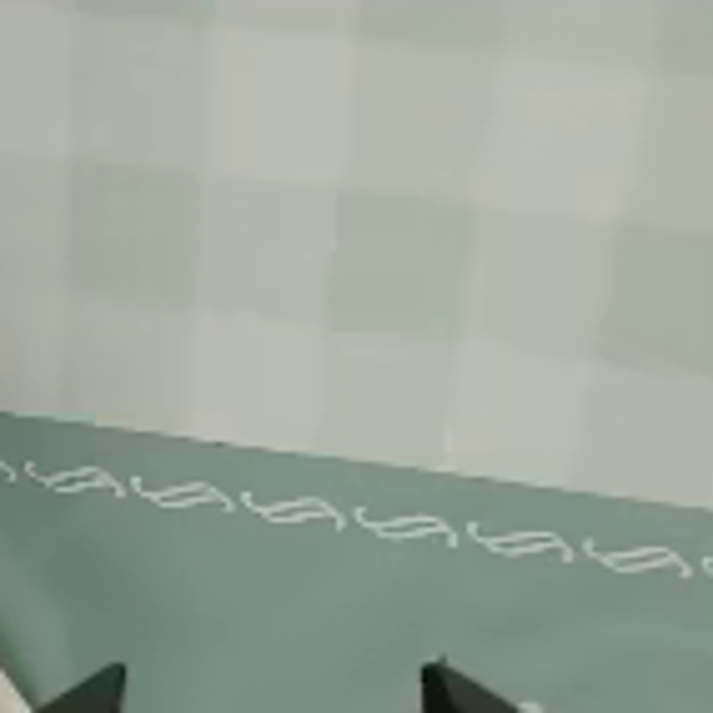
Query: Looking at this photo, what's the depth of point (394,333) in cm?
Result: 34.6
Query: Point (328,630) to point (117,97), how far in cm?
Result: 17.7
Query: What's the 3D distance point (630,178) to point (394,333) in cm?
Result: 7.8
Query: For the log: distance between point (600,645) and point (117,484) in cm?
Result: 16.1
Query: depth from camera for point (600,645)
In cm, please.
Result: 36.4
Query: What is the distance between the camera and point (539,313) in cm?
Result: 34.3
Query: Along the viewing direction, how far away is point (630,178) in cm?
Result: 33.3
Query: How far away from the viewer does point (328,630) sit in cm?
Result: 36.9
